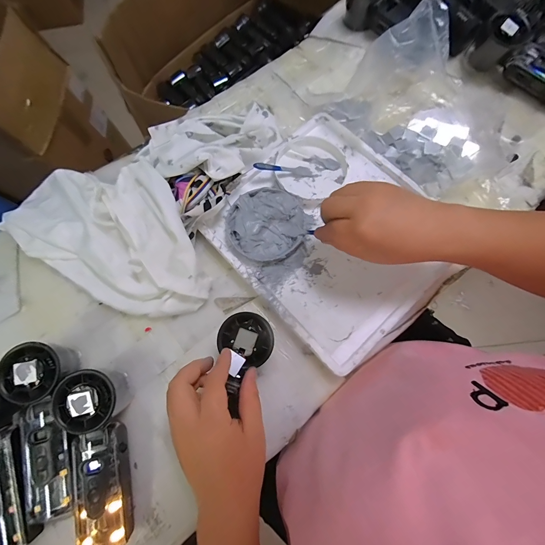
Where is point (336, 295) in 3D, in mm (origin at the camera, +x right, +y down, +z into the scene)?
(78, 28, 346)

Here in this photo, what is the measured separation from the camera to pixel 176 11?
76.0 centimetres

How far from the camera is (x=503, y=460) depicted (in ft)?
0.544

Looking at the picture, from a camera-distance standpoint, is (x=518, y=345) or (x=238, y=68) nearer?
(x=238, y=68)

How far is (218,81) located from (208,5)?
196mm

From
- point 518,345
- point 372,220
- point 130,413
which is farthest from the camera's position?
point 518,345

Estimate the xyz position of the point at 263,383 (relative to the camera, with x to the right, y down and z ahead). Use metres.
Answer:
(-0.010, 0.129, 0.330)

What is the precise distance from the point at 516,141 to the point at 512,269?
0.792 ft

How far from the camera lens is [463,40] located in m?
0.417

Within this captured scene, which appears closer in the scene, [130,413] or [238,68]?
[130,413]

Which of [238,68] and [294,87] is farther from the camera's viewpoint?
[238,68]

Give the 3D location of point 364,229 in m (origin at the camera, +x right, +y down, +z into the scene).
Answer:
(0.083, -0.039, 0.255)

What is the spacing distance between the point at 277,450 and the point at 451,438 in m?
0.189

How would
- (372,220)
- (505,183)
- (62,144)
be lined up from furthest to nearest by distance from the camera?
1. (62,144)
2. (505,183)
3. (372,220)

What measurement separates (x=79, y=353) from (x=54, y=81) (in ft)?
2.774

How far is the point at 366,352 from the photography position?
1.052ft

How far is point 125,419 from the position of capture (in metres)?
0.313

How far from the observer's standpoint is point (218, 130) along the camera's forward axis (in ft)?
1.348

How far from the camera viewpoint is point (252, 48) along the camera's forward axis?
0.875 meters

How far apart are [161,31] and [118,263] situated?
777mm

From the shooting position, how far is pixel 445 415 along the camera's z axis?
19.2 cm

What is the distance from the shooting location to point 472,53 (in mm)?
427

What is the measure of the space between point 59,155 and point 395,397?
1.026m
